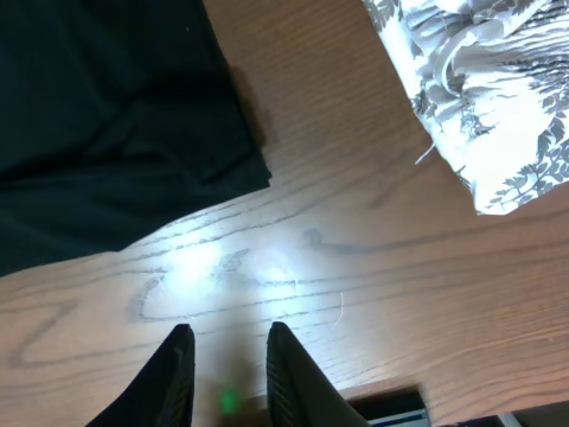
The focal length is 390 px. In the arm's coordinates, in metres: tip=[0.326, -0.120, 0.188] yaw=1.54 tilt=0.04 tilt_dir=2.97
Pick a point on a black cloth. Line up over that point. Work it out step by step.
Black cloth: at (53, 134)
Spot straight below the gripper: (231, 155)
Error right in the picture ≈ -0.128 m
Error up in the picture ≈ 0.014 m
Picture right, in the arm's axes = (cos(yaw), sin(yaw)) = (cos(1.54), sin(1.54)) = (0.031, 1.000)
Picture up, in the arm's axes = (-sin(yaw), cos(yaw)) = (-1.000, 0.031)
Move = error right × picture right + error up × picture up = -0.128 × (0.031, 1.000) + 0.014 × (-1.000, 0.031) = (-0.018, -0.128) m
Target = tip + move = (0.326, -0.120) + (-0.018, -0.128) = (0.308, -0.248) m
Distance to move = √((-0.018)² + (-0.128)²) = 0.129 m
Already lined up (within 0.02 m)? 0.129 ≥ 0.02, so no
